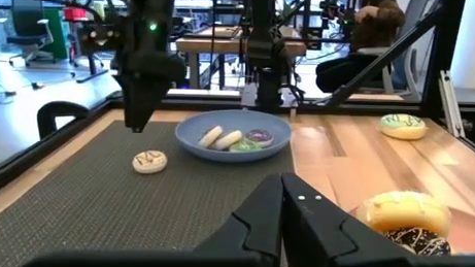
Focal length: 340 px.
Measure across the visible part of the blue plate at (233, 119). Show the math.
Real size ≈ 19.5 cm
Opposite edges: (176, 136), (290, 136)
Size in the image = 290 - 176 = 114 px
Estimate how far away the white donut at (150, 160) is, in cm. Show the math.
Real size ≈ 4.9 cm
Opposite edges: (132, 162), (166, 162)
Size in the image = 166 - 132 = 34 px
Depth = focal length × real size / size in the image = 340 × 4.9 / 34 = 49.0 cm
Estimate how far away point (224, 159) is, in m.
0.515
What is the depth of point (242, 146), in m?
0.533
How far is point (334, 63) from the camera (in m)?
2.736
